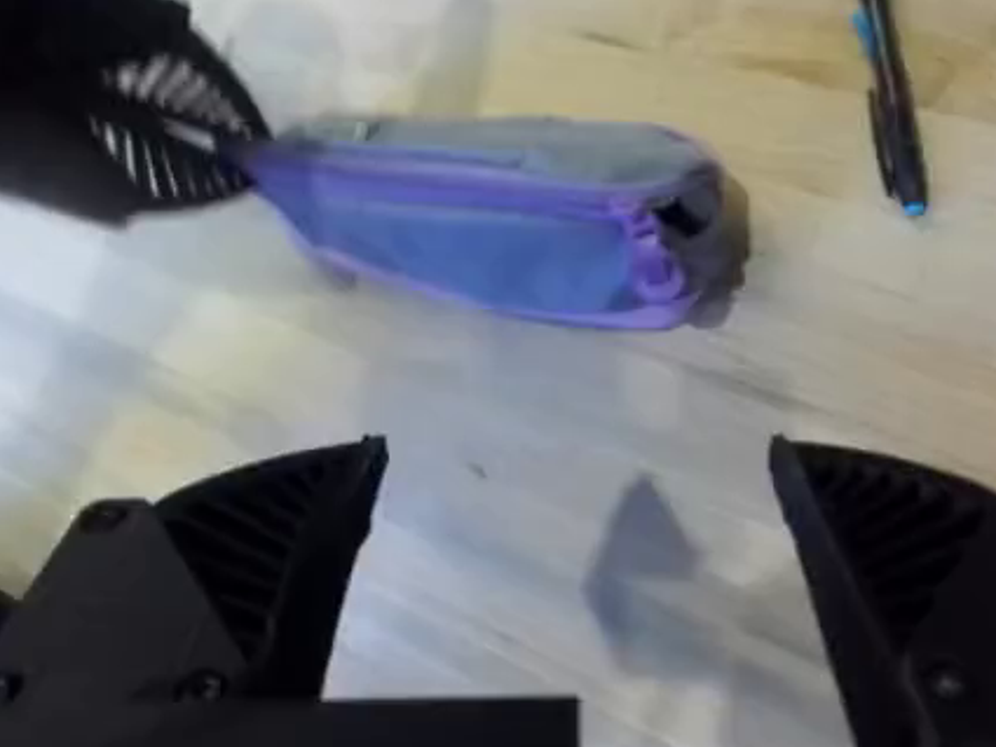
Where along the depth axis is the bag, counting from the camera? Answer: 308 mm
Longest visible extent of the bag? Answer: 181 mm
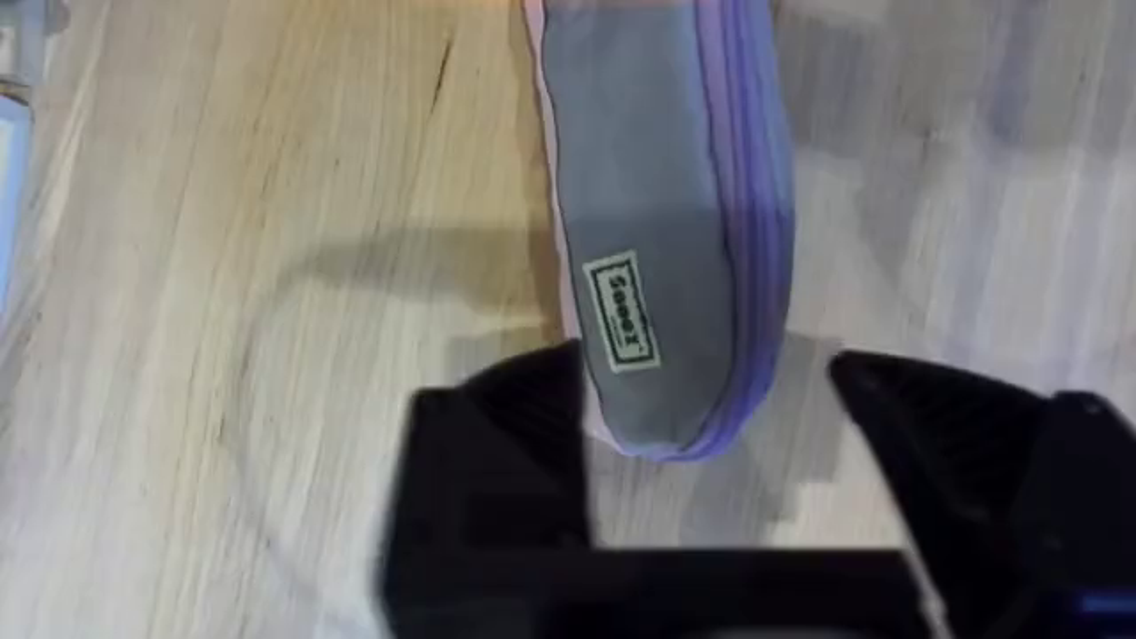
Where along the depth axis is the bag, counting from the camera? Answer: 190 mm
Longest visible extent of the small label? Answer: 39 mm
